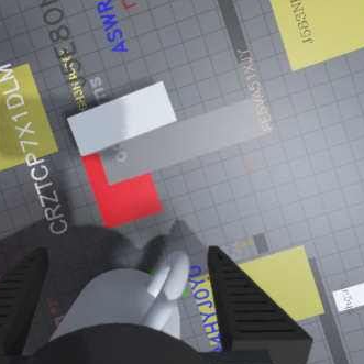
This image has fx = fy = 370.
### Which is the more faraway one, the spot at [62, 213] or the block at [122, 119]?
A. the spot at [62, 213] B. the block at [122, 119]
A. the spot at [62, 213]

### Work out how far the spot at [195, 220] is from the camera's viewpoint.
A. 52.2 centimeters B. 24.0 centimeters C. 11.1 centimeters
B. 24.0 centimeters

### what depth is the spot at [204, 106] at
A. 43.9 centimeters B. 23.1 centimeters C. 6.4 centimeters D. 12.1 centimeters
B. 23.1 centimeters

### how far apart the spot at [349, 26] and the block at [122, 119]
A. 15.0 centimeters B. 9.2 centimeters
A. 15.0 centimeters

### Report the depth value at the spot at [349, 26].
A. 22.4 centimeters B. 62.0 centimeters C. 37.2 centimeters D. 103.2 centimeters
A. 22.4 centimeters

